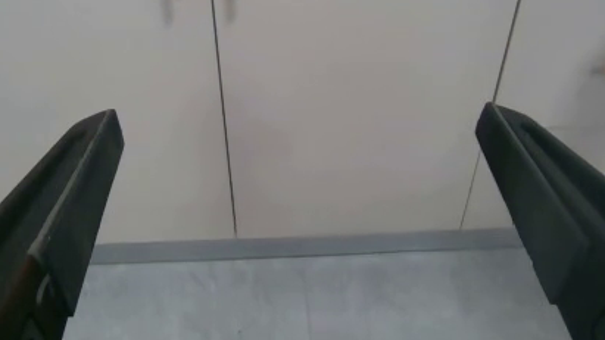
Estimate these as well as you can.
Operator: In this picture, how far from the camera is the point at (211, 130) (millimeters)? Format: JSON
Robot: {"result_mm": 732}
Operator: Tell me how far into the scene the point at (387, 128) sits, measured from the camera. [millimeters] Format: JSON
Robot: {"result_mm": 762}
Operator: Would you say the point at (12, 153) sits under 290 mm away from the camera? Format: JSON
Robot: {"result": false}
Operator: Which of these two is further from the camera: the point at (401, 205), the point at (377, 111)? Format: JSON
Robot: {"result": "point at (401, 205)"}
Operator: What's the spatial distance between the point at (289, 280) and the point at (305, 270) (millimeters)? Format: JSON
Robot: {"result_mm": 40}
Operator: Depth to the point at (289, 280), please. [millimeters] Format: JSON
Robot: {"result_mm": 980}
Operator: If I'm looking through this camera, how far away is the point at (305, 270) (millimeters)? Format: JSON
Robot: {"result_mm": 994}
